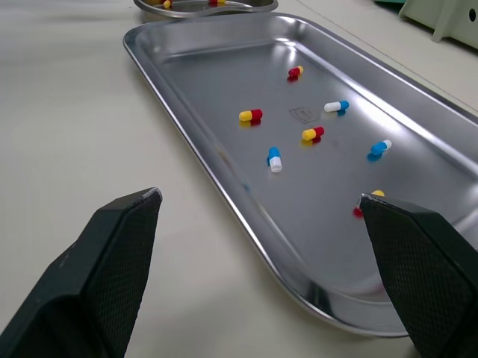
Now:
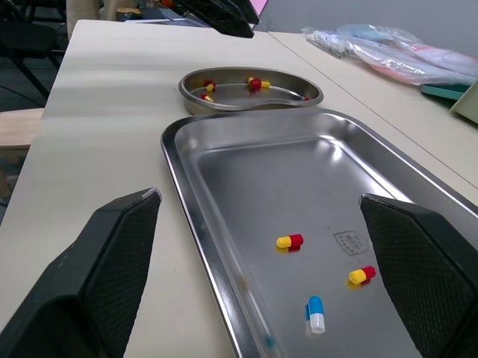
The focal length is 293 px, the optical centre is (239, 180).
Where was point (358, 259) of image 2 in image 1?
[310, 125]
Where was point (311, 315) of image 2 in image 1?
[270, 160]
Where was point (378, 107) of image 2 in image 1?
[333, 16]
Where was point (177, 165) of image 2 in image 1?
[145, 62]
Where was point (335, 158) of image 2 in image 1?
[291, 58]
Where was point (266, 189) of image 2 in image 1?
[229, 83]
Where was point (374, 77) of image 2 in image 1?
out of view
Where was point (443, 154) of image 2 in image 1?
[390, 51]
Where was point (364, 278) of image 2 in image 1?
[315, 135]
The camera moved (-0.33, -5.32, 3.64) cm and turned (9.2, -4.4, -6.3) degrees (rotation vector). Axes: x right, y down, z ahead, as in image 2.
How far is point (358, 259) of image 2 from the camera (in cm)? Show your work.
Match in image 1: (310, 125)
Lens distortion: small
With the camera's turn undone = (310, 125) rotated by (-9.2, 4.4, 6.3) degrees = (336, 181)
Shift in y = 181 - 259 = -78 px
Pixels from centre = 181 - 180 = 1 px
Depth = (focal length * move down - pixels from centre * move ahead) / shift = (293 * (-5.32) - 1 * 3.64) / (-78) = (-1558.76 - 3.64) / (-78) = -1562.4 / (-78) = 20.0 cm
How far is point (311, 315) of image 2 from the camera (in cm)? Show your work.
Match in image 1: (270, 160)
Lens distortion: small
With the camera's turn undone = (270, 160) rotated by (-9.2, 4.4, 6.3) degrees = (293, 212)
Shift in y = 212 - 315 = -103 px
Pixels from centre = 212 - 180 = 32 px
Depth = (focal length * move down - pixels from centre * move ahead) / shift = (293 * (-5.32) - 32 * 3.64) / (-103) = (-1558.76 - 116.48) / (-103) = -1675.24 / (-103) = 16.3 cm
